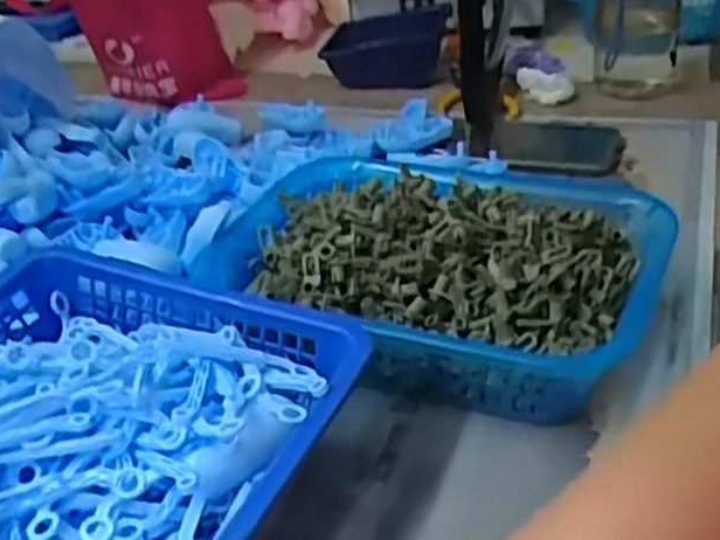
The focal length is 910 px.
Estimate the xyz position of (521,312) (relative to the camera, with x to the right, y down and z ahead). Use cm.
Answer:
(8.8, 2.3, 49.2)

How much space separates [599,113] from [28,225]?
0.482 meters

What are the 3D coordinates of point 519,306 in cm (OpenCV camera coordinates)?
(8.7, 2.0, 49.3)

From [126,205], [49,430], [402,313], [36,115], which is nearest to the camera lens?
[49,430]

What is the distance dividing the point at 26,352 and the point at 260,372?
111 millimetres

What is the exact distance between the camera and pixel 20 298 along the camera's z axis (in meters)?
0.515

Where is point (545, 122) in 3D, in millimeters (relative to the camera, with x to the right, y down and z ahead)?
(164, -131, 802)

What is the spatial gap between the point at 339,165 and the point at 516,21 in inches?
18.42

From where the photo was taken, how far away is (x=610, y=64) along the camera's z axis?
0.843m

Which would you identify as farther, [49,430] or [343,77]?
[343,77]

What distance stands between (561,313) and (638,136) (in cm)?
33.2

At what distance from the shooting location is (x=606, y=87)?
2.718ft

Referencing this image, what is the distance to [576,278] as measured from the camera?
0.489 meters

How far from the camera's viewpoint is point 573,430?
475mm

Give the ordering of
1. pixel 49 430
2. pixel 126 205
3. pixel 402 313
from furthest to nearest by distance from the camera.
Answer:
pixel 126 205 > pixel 402 313 > pixel 49 430

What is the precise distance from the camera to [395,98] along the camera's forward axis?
935 mm

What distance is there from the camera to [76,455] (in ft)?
1.301

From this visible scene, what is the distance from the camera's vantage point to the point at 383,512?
43.8cm

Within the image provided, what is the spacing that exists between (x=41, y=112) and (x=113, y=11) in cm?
16.3

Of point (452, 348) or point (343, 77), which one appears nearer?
point (452, 348)

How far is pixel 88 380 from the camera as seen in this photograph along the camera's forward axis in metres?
0.422

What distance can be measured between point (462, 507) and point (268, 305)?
0.463 ft

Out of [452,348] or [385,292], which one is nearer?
[452,348]
